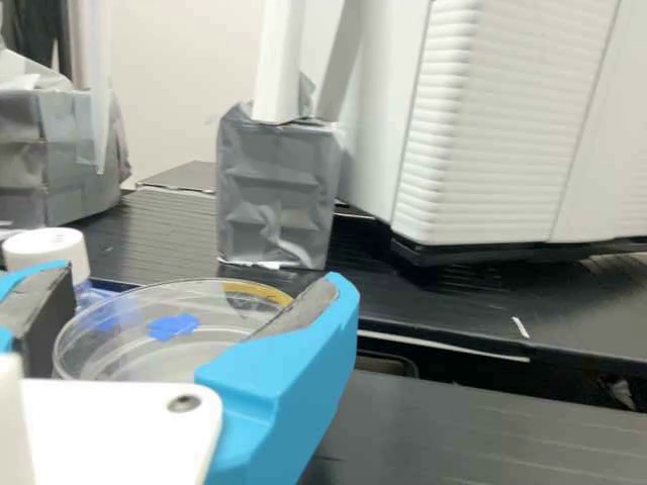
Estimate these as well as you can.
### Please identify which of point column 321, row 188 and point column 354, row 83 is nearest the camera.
point column 321, row 188

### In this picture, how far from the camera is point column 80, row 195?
16.6 inches

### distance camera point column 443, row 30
11.3 inches

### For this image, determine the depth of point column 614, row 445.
7.1 inches

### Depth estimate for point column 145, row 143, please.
53.3 inches

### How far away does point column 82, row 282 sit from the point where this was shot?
10.0 inches

